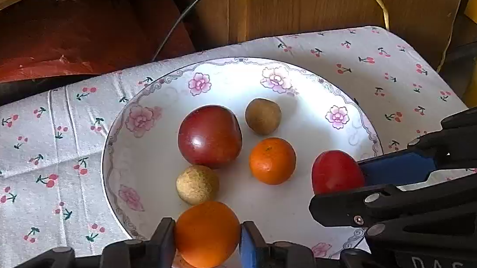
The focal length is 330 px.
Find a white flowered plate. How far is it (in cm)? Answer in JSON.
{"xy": [136, 119], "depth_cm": 23.2}
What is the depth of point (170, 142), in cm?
23.7
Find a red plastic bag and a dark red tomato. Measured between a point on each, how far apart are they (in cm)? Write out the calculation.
Red plastic bag: at (74, 31), depth ≈ 28.6 cm
Dark red tomato: at (209, 136), depth ≈ 20.1 cm
Gap in the image plane ≈ 17.1 cm
Depth gap = 28.6 − 20.1 = 8.5 cm
Distance = √(gap in the image plane² + depth gap²) = √(17.1² + 8.5²) = 19.1 cm
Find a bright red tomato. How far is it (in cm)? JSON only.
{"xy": [335, 171], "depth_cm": 16.4}
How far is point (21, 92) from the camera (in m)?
0.285
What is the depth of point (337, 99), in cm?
23.0
